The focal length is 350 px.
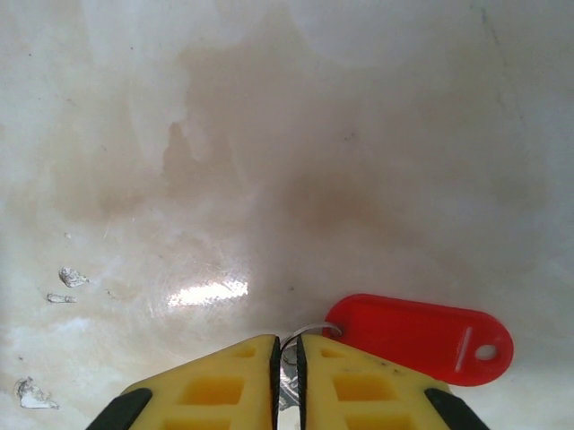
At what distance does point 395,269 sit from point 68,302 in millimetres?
102

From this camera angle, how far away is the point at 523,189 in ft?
0.262

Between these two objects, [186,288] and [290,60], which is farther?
[186,288]

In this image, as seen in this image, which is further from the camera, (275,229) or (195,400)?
(275,229)

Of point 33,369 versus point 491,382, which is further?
point 33,369

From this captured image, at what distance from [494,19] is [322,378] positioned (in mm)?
80

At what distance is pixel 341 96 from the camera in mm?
81

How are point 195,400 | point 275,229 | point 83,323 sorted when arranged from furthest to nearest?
1. point 83,323
2. point 275,229
3. point 195,400

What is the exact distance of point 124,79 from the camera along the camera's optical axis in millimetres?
88

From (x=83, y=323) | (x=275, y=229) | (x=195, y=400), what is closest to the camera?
(x=195, y=400)

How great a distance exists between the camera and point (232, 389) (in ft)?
0.229

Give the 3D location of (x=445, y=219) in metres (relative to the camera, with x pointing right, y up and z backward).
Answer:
(0.038, 0.000, -0.085)

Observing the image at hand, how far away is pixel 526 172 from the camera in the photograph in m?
0.079

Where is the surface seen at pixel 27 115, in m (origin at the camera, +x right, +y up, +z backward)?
(-0.072, 0.029, -0.096)

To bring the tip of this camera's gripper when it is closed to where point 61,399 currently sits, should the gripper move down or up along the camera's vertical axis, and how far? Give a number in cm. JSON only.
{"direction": "down", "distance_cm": 3.0}

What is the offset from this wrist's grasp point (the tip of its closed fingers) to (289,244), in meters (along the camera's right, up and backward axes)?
(0.000, 0.029, 0.000)

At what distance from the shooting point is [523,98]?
0.245 ft

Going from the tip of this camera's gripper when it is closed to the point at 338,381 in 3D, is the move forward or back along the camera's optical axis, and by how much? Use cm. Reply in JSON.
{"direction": "back", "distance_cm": 2.4}

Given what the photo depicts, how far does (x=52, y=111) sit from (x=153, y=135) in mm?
30

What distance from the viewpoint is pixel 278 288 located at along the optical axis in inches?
3.86

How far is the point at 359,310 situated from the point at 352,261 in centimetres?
1.3

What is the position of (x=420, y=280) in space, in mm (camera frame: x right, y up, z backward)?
(34, -16, -90)

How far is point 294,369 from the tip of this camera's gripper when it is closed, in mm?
15

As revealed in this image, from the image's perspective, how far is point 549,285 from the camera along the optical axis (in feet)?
0.278

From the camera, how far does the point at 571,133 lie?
75mm

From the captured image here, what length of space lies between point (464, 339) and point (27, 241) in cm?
13.0

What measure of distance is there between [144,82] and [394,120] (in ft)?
0.202
